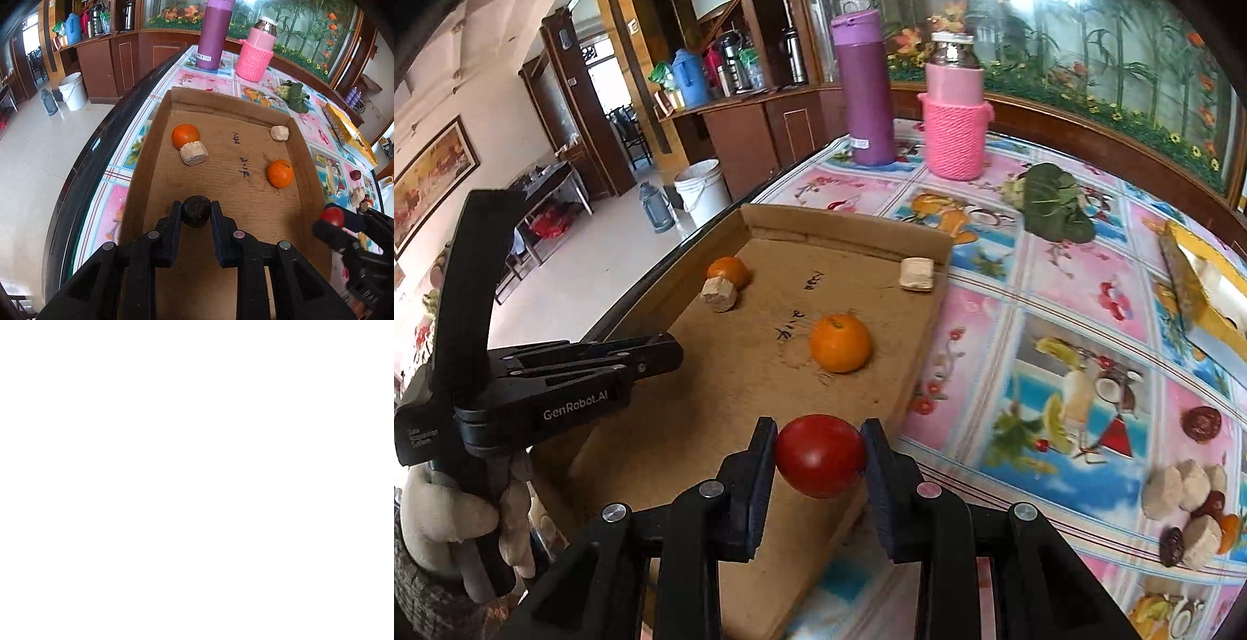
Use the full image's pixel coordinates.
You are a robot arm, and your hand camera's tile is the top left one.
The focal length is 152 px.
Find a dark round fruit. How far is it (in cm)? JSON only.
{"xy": [196, 211], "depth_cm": 11.2}
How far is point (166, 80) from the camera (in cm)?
26.2
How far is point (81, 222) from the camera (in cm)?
11.8
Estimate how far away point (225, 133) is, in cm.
20.5
